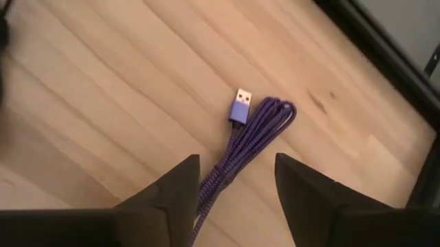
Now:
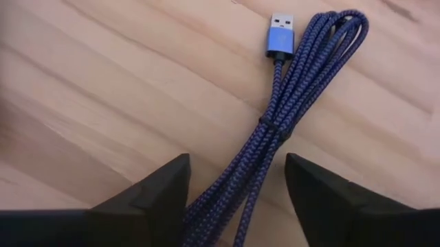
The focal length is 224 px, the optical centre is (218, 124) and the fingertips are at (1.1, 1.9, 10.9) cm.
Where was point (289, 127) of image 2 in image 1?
[232, 175]
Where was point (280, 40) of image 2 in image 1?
[239, 112]
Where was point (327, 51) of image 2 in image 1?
[268, 126]
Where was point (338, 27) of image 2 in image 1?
[278, 111]
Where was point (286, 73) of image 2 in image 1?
[238, 136]
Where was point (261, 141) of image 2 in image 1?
[213, 183]
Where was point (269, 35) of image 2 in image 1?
[232, 106]
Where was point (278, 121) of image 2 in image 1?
[226, 170]
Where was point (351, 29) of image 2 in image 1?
[285, 116]
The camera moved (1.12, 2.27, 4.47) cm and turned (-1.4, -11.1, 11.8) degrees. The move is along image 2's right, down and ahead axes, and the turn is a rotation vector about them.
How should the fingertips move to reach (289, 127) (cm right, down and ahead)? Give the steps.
Same point in image 1: (232, 175)
Lens distortion: small
Corrected for the turn = (232, 175) rotated by (1.4, 11.1, -11.8) degrees = (286, 162)
Shift in y = 162 - 127 = 35 px
Pixels from centre = 162 - 124 = 38 px
Depth = (focal length * move down - pixels from centre * move ahead) / shift = (224 * 2.27 - 38 * 4.47) / 35 = (508.48 - 169.86) / 35 = 338.62 / 35 = 9.7 cm
Right of the camera = (x - centre x) * depth / focal length = (289 - 218) * 9.7 / 224 = 3.1 cm
Down from the camera = (y - centre y) * depth / focal length = (127 - 124) * 9.7 / 224 = 0.1 cm
Offset = (right, down, depth) - fingertips = (3.1, 0.1, 9.7) - (1.1, 1.9, 10.9) = (2.0, -1.8, -1.2) cm
Between the fingers? no
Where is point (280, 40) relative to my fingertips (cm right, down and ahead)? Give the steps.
Same point in image 1: (239, 112)
Lens distortion: small
Corrected for the turn = (239, 112) rotated by (1.4, 11.1, -11.8) degrees = (280, 97)
Shift in y = 97 - 40 = 57 px
Pixels from centre = 97 - 124 = -27 px
Depth = (focal length * move down - pixels from centre * move ahead) / shift = (224 * 2.27 - (-27) * 4.47) / 57 = (508.48 - (-120.69)) / 57 = 629.17 / 57 = 11.0 cm
Right of the camera = (x - centre x) * depth / focal length = (280 - 218) * 11.0 / 224 = 3.0 cm
Down from the camera = (y - centre y) * depth / focal length = (40 - 124) * 11.0 / 224 = -4.1 cm
Offset = (right, down, depth) - fingertips = (3.0, -4.1, 11.0) - (1.1, 1.9, 10.9) = (1.9, -6.0, 0.1) cm
Between the fingers? no
